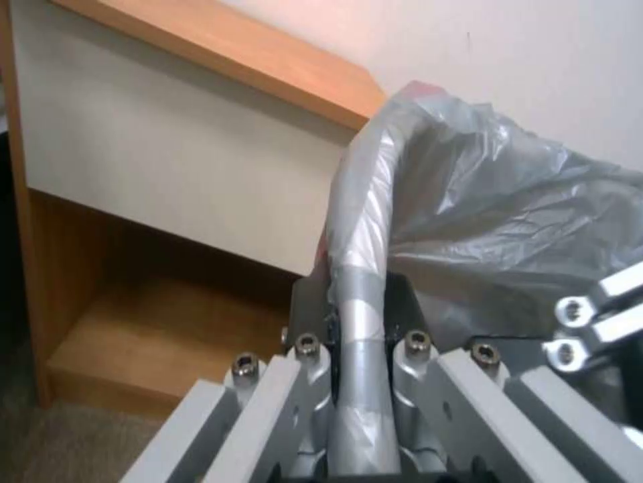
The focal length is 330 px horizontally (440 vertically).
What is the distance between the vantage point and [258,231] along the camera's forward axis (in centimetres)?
38.9

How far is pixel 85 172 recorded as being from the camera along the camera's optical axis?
35.3 cm

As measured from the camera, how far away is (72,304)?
1.627 feet

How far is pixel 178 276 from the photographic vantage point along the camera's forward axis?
0.656 metres

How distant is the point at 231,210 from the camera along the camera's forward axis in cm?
37.7

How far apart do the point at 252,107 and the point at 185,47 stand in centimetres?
7.2

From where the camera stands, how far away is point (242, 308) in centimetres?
65.7

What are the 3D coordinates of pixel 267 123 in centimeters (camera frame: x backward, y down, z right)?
(-34.1, -9.6, -5.7)

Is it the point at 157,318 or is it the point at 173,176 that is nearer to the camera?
the point at 173,176

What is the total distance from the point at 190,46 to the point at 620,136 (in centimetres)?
87.8

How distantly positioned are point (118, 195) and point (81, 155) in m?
0.046

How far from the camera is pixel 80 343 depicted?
0.497 meters

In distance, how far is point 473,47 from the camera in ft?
2.074

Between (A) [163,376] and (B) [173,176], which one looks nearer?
(B) [173,176]

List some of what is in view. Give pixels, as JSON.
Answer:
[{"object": "garbage bag", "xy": [483, 202]}]

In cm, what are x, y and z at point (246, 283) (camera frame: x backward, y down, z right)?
(-71.2, 6.0, -16.3)

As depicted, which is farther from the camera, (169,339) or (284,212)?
(169,339)

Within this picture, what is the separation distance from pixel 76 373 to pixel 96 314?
0.289ft
